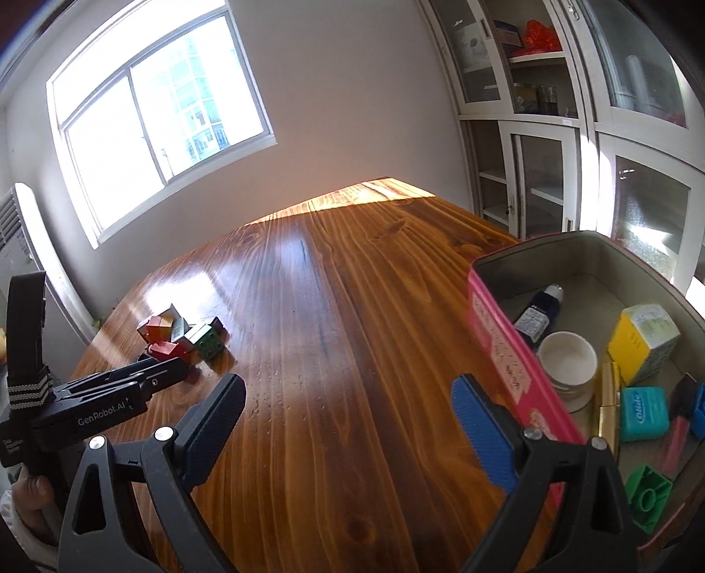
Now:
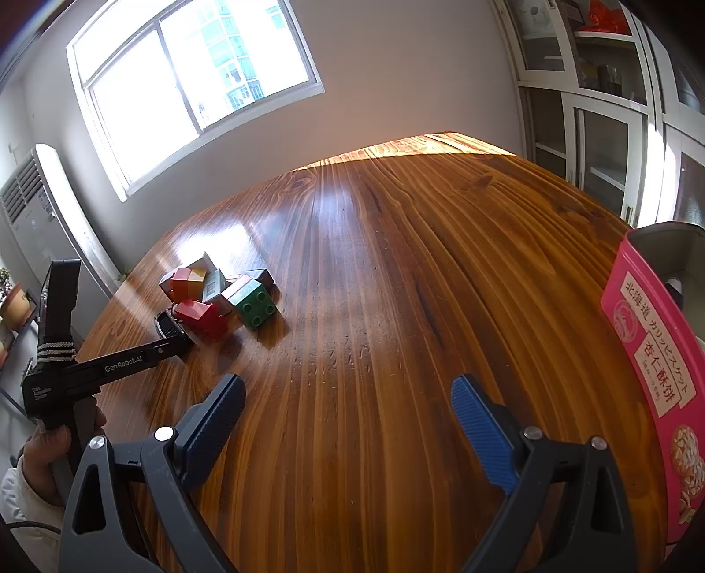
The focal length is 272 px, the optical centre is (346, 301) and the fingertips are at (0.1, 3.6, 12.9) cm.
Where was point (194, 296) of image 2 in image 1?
[164, 338]
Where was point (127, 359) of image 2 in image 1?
[116, 386]
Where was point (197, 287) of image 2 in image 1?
[166, 331]
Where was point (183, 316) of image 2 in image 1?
[158, 353]
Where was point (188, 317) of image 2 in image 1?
[161, 353]
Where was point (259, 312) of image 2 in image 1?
[212, 348]
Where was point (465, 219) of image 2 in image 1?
[368, 265]
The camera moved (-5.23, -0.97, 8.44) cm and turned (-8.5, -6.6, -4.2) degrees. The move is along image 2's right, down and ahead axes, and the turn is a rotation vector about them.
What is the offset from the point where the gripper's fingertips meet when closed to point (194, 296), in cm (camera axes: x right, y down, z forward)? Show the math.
Match in image 1: (164, 338)
Lens distortion: too large to triangulate
Depth ~ 27.9 cm
Right of the camera ~ -17.6 cm
Down from the camera ~ -0.6 cm
From the fingertips = (right, down, depth) - fingertips = (-17.6, -0.6, 27.9) - (0.1, 3.6, 12.9) = (-17.7, -4.2, 15.0) cm
Would closing now pinch that exact spot? no
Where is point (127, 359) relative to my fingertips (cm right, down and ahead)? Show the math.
Match in image 1: (116, 386)
Lens distortion: too large to triangulate
Depth ~ 14.8 cm
Right of the camera ~ -16.1 cm
Down from the camera ~ 4.2 cm
From the fingertips = (right, down, depth) - fingertips = (-16.1, 4.2, 14.8) - (0.1, 3.6, 12.9) = (-16.2, 0.6, 1.9) cm
Would closing now pinch that exact spot? no
